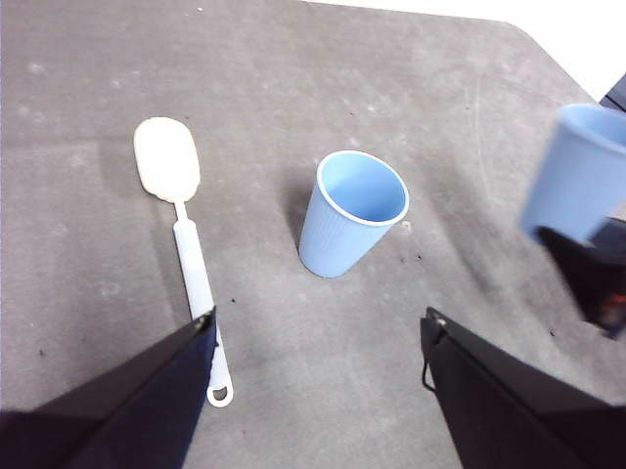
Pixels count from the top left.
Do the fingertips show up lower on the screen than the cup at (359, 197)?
yes
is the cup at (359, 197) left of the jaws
no
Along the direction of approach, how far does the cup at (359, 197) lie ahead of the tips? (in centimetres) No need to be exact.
about 32 cm
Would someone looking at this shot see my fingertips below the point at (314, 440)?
no
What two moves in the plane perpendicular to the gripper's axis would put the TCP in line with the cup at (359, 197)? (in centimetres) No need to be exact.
4 cm right; 5 cm down
